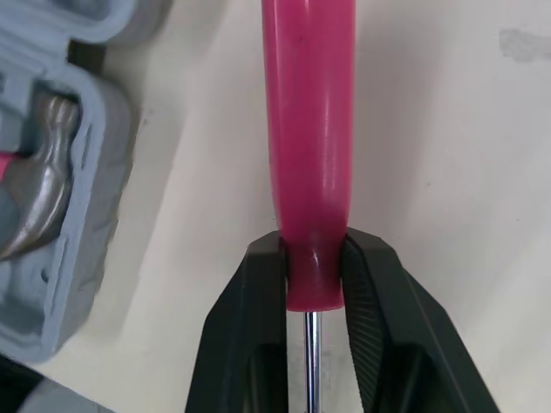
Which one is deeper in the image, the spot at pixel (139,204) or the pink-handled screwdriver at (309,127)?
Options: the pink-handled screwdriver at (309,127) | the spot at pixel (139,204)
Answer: the spot at pixel (139,204)
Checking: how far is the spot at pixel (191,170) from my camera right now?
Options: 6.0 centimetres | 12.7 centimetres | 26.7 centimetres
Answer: 12.7 centimetres
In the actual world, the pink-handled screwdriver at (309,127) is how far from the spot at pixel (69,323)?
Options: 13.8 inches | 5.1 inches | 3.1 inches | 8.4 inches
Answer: 5.1 inches
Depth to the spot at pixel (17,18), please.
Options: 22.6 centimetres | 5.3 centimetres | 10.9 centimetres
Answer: 10.9 centimetres
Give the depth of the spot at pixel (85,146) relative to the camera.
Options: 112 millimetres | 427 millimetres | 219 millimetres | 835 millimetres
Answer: 112 millimetres
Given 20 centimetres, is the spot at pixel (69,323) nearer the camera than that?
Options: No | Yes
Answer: Yes
